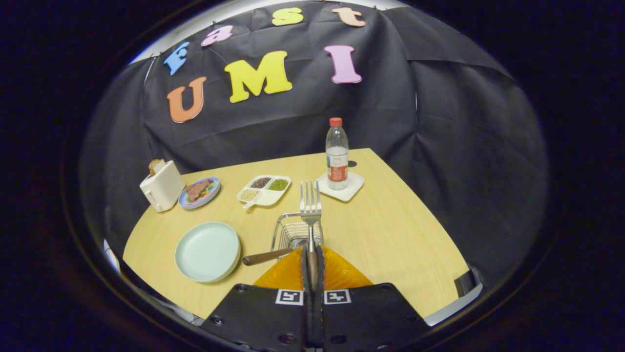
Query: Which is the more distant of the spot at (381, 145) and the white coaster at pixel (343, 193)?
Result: The spot at (381, 145).
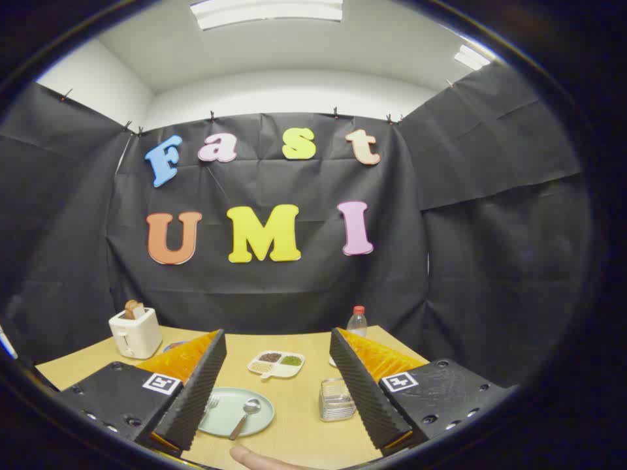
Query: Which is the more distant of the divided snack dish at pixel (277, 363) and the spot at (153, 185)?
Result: The spot at (153, 185).
